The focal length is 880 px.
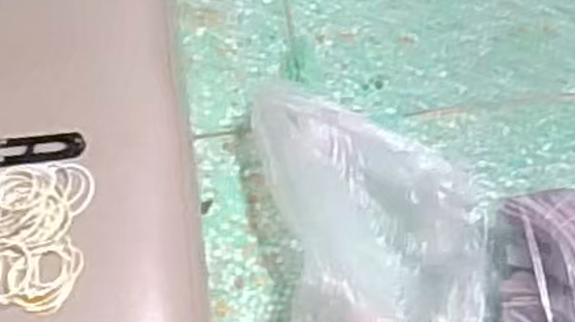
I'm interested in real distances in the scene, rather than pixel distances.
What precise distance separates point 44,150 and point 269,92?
446 mm

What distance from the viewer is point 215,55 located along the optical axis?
3.985 feet

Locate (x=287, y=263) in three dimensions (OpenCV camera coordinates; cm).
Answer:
(0.0, 12.3, 104.9)

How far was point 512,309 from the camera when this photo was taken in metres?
1.00

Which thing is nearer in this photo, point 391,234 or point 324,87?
point 391,234

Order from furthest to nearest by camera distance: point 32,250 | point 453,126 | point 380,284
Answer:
point 453,126 > point 380,284 > point 32,250

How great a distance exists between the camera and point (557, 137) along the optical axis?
1177mm

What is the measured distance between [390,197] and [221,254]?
0.21 m

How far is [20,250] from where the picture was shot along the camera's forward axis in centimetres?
62.0

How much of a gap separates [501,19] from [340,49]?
252 mm

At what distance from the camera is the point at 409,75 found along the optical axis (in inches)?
47.82

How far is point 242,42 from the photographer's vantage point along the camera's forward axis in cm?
122.9

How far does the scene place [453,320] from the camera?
3.085 ft

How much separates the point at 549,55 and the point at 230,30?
457 millimetres

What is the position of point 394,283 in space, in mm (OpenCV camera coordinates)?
(121, 139, 998)

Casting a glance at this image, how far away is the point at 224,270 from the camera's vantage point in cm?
104.2

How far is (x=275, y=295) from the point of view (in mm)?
1028

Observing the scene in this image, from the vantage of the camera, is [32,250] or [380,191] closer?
[32,250]

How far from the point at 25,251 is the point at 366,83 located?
675mm

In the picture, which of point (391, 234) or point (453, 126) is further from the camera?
point (453, 126)

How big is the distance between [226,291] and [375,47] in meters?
0.42

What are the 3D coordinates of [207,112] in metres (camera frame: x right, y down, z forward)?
(-0.107, -0.065, 1.165)

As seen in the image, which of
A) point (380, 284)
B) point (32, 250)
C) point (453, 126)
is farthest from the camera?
point (453, 126)
